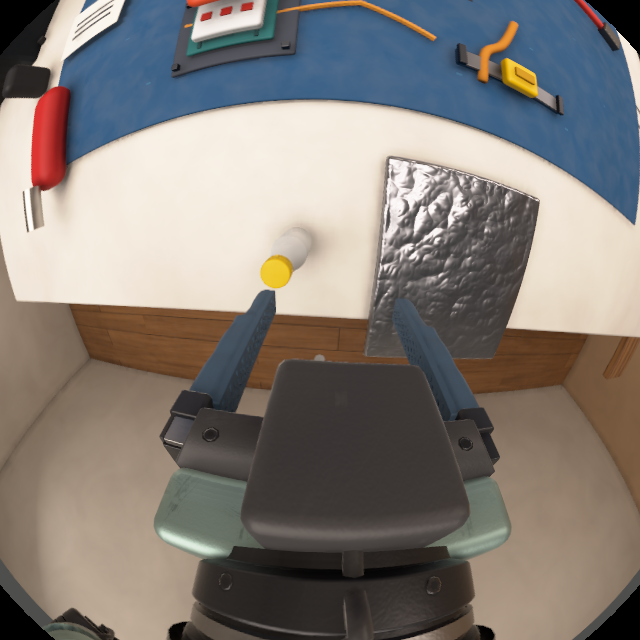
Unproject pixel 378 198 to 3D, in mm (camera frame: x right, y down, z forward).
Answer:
(75, -156, 289)

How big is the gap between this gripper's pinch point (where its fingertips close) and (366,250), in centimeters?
18.5

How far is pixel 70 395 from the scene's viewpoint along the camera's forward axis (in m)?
1.137

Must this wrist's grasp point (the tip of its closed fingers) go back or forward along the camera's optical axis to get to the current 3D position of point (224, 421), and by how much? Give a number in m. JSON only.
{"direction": "back", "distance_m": 0.109}

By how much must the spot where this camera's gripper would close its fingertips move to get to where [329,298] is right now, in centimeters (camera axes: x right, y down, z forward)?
(0.3, -2.1, 19.4)

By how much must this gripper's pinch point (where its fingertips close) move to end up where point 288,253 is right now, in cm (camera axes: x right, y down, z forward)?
(-3.9, -5.1, 5.4)

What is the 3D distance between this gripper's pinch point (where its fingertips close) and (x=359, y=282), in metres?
0.190

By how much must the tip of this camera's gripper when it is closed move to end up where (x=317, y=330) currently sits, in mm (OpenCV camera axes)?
(-23, 64, 1102)

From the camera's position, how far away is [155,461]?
0.940 metres

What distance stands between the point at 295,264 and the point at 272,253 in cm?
2.4

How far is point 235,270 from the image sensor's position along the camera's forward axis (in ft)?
1.136

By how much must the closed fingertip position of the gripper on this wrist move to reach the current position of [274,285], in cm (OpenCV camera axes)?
(-4.8, -1.9, 3.8)

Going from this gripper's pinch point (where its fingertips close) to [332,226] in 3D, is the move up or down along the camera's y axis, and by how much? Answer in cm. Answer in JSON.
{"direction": "up", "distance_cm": 11.2}

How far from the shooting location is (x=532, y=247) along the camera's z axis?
0.970ft

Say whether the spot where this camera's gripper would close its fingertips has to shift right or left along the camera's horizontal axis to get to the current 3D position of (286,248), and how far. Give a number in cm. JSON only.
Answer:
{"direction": "left", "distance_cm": 4.2}

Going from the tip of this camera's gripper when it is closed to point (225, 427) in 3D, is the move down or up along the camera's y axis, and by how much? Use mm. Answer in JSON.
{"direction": "down", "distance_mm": 38}

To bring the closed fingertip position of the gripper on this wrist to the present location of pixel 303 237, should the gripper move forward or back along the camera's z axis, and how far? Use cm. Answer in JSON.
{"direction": "forward", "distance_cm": 10.5}

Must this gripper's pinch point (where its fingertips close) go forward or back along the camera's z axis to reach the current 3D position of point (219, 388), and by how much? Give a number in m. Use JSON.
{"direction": "back", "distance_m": 0.084}

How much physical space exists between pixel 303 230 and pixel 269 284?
0.129 meters

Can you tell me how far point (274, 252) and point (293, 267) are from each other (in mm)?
23
